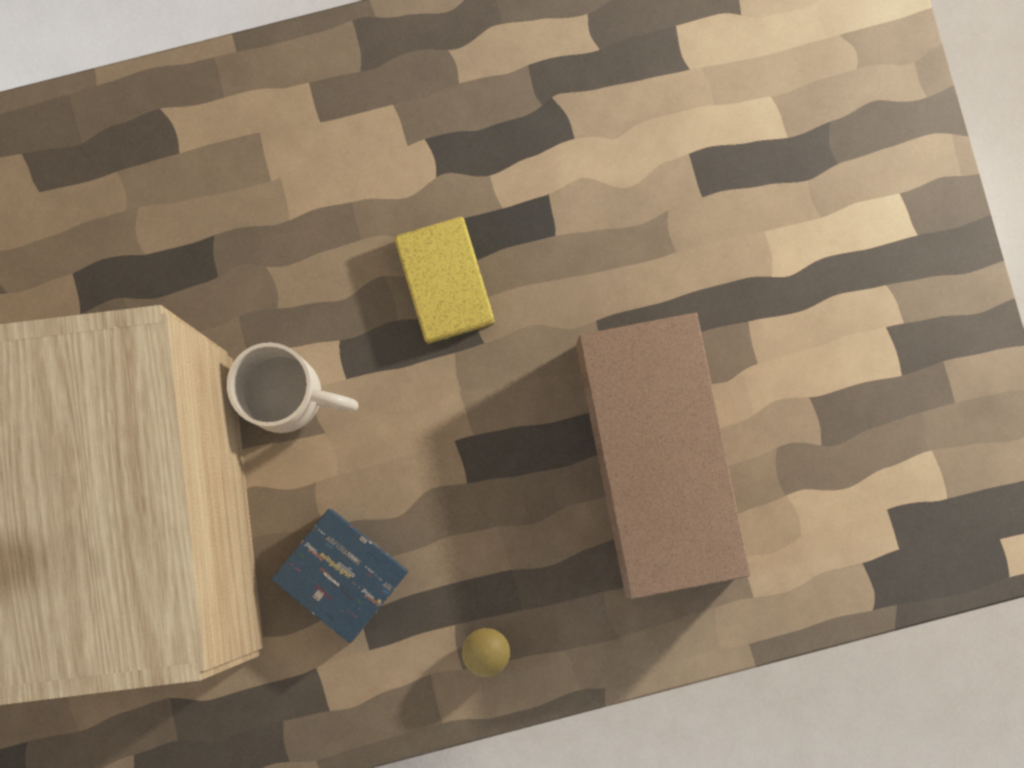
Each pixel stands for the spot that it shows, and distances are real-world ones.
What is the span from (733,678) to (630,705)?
134mm

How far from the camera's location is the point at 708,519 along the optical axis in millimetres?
1475

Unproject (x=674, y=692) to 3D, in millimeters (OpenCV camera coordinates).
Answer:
(205, 389, 2316)

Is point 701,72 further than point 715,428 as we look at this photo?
Yes

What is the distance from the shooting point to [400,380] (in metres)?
1.562

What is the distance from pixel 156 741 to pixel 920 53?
2.872 feet

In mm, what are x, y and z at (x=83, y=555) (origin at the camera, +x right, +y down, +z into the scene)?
(-291, 117, 1249)

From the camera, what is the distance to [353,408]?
1.503m

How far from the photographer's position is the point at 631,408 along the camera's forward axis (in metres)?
1.483

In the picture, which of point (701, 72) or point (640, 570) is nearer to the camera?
point (640, 570)

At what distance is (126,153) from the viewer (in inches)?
62.19

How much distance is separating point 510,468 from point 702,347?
197mm

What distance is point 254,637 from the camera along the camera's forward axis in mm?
1495

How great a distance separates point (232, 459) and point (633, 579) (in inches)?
13.33

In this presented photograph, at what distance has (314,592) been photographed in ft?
4.969

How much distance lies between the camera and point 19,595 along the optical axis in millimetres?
1247
